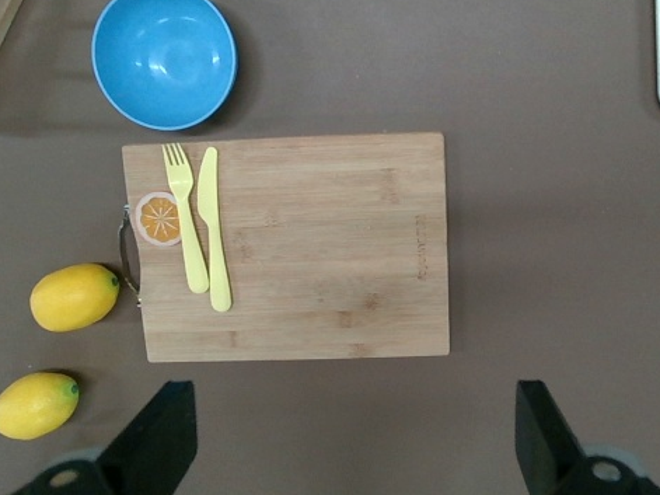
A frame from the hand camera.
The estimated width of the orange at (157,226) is 4.6 centimetres.
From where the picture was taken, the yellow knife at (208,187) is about 55.3 centimetres away.
